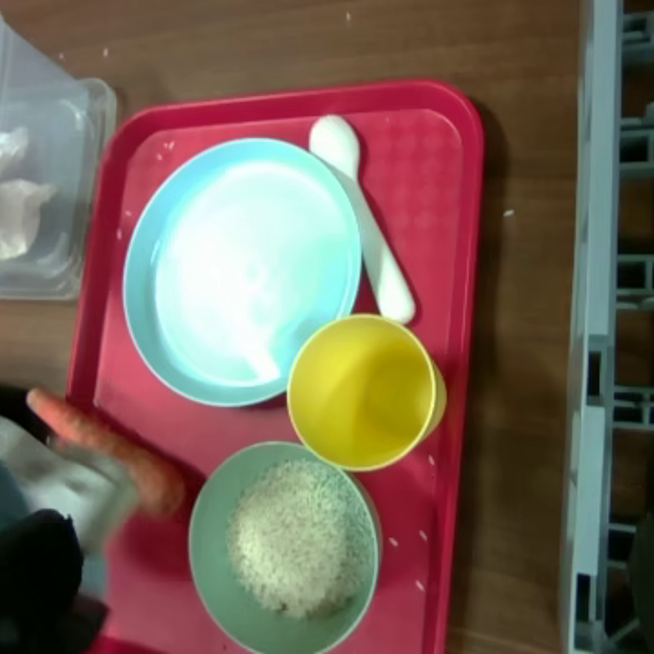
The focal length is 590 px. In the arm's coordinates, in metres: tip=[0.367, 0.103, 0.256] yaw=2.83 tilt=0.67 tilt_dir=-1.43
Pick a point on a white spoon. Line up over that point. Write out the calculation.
White spoon: pixel (333, 144)
Where the gripper would land: (499, 457)
Gap right in the picture ~ -0.101 m
Gap up in the picture ~ 0.203 m
Picture right, in the arm's axes = (cos(yaw), sin(yaw)) = (cos(2.83), sin(2.83)) = (-0.952, 0.307)
Picture up, in the arm's axes = (-sin(yaw), cos(yaw)) = (-0.307, -0.952)
Move = gap right * picture right + gap up * picture up = -0.101 * (-0.952, 0.307) + 0.203 * (-0.307, -0.952) = (0.034, -0.224) m
New position = tip + move = (0.367, 0.103) + (0.034, -0.224) = (0.401, -0.121) m
Length of the move = sqrt(0.034**2 + (-0.224)**2) = 0.227 m
Lined up before moving (within 0.02 m)? 0.227 >= 0.02, so no
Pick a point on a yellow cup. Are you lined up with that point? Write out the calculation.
Yellow cup: pixel (366, 387)
Where the gripper would land: (499, 457)
Gap right in the picture ~ -0.077 m
Gap up in the picture ~ 0.040 m
Picture right, in the arm's axes = (cos(yaw), sin(yaw)) = (cos(2.83), sin(2.83)) = (-0.952, 0.307)
Picture up, in the arm's axes = (-sin(yaw), cos(yaw)) = (-0.307, -0.952)
Move = gap right * picture right + gap up * picture up = -0.077 * (-0.952, 0.307) + 0.040 * (-0.307, -0.952) = (0.061, -0.062) m
New position = tip + move = (0.367, 0.103) + (0.061, -0.062) = (0.428, 0.041) m
Length of the move = sqrt(0.061**2 + (-0.062)**2) = 0.087 m
Lined up (within 0.02 m)? 0.087 >= 0.02, so no
